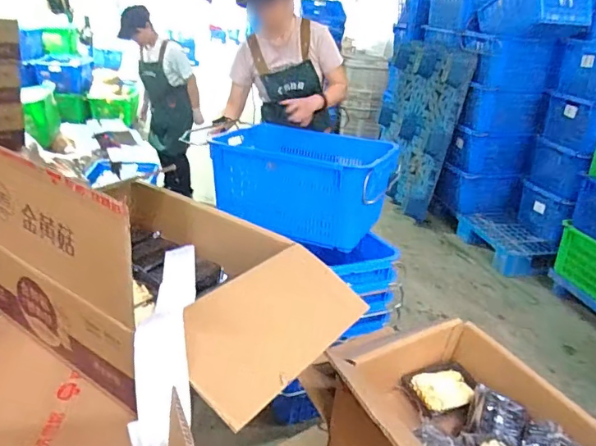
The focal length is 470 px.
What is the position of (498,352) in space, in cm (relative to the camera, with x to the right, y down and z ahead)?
(53.2, 34.5, 125.9)

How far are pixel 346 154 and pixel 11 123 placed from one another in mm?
1523

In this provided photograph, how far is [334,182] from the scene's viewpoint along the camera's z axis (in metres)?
1.605

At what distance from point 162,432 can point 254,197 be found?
1.200 metres

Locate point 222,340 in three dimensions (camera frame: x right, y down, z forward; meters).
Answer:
(-0.108, 0.170, 0.686)

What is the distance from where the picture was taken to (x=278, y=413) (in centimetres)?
176.9

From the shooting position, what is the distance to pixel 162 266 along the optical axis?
3.482 feet

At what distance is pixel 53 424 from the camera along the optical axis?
71.3 cm

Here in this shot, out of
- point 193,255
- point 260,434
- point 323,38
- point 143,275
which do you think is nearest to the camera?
point 143,275

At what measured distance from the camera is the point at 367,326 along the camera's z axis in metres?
1.728

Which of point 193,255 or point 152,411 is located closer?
point 152,411

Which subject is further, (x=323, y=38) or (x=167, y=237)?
(x=323, y=38)

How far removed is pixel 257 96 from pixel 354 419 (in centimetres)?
175.0

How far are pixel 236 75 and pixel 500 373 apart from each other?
1665 millimetres

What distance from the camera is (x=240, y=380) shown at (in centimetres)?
64.6

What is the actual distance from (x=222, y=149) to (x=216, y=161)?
0.163 ft

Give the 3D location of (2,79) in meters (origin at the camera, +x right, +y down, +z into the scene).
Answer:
(-1.269, -0.616, 2.041)

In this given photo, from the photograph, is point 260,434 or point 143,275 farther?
point 260,434

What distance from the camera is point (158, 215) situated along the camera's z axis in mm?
1204

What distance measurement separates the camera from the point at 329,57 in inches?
84.95

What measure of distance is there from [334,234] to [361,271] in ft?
0.569

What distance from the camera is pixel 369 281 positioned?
1.647 m

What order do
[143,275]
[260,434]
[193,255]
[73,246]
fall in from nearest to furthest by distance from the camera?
[73,246]
[143,275]
[193,255]
[260,434]
